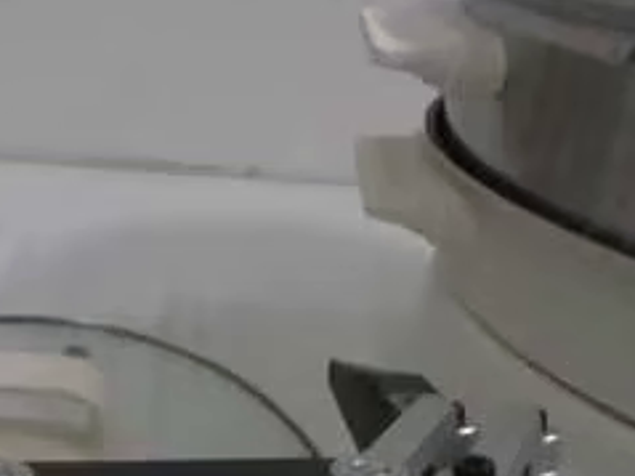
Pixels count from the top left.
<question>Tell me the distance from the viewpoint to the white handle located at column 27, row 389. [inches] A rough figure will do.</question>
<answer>12 in</answer>
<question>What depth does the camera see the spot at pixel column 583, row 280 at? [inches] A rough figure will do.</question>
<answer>12 in</answer>
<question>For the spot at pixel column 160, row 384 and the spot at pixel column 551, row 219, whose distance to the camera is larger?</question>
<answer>the spot at pixel column 160, row 384</answer>
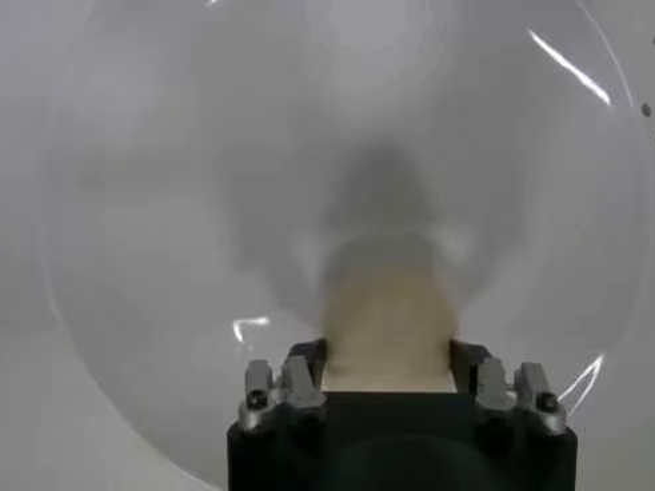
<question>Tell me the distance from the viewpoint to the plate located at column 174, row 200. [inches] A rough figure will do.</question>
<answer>9 in</answer>
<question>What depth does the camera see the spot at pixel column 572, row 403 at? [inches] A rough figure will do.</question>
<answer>10 in</answer>
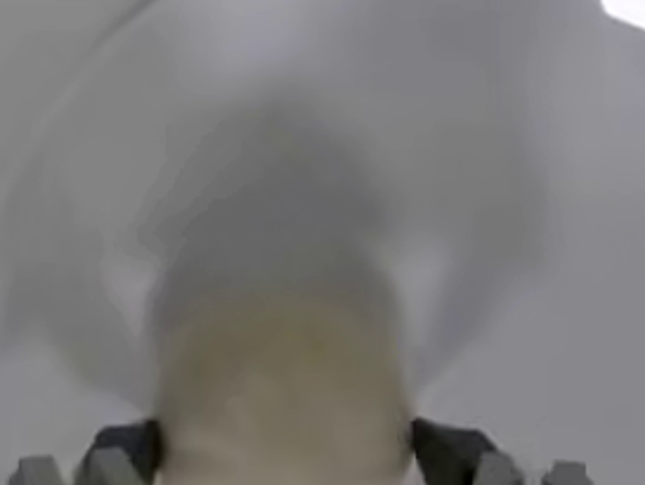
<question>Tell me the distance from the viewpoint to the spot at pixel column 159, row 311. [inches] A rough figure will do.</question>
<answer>9 in</answer>
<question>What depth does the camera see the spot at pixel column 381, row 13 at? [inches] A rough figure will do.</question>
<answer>9 in</answer>
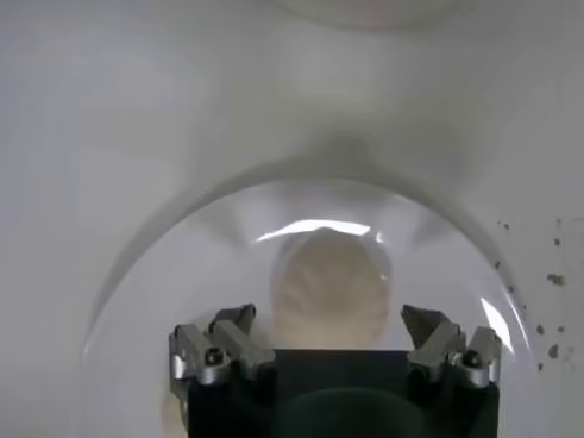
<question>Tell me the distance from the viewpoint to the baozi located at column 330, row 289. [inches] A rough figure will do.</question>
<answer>11 in</answer>
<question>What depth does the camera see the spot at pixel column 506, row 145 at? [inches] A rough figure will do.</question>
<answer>12 in</answer>
